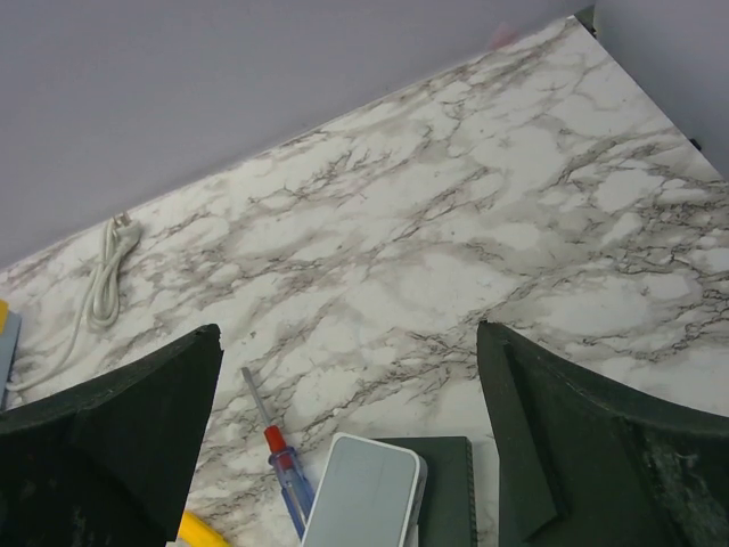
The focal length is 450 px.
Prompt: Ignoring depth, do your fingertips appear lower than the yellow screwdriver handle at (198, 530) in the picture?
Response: No.

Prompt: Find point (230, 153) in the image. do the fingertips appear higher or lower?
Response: The fingertips are lower in the image.

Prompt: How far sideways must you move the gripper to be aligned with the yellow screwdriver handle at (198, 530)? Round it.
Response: For the fingers to line up with the yellow screwdriver handle at (198, 530), the hand should shift 13 cm to the left.

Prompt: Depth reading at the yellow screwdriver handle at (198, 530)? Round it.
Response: The range from the camera to the yellow screwdriver handle at (198, 530) is 37 cm.

